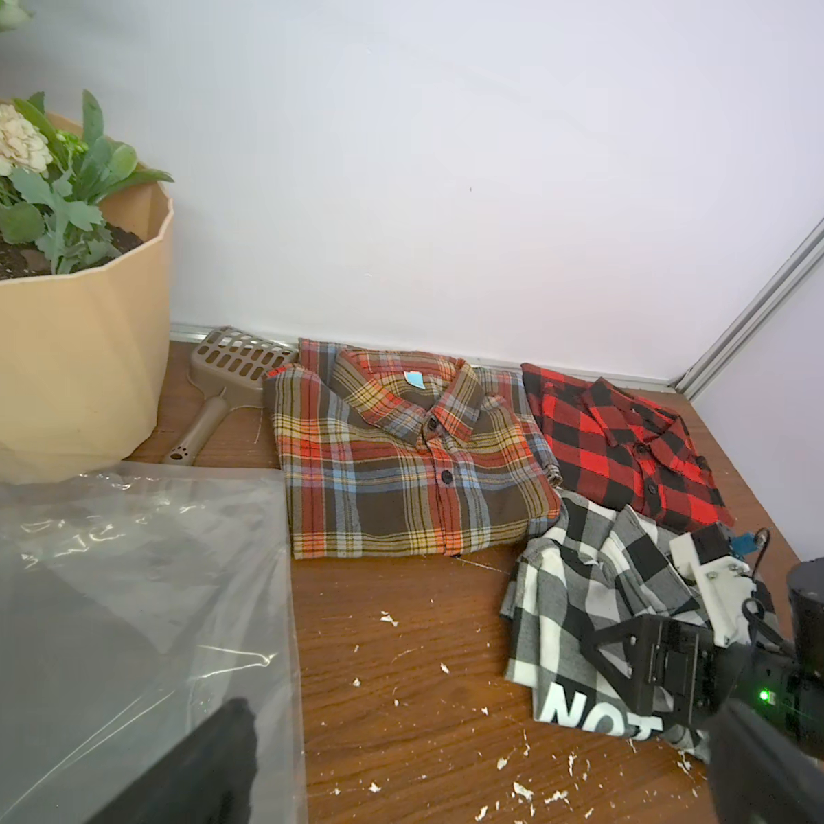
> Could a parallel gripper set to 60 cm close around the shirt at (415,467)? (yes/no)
yes
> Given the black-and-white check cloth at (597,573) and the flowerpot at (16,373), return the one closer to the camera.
Should be the flowerpot.
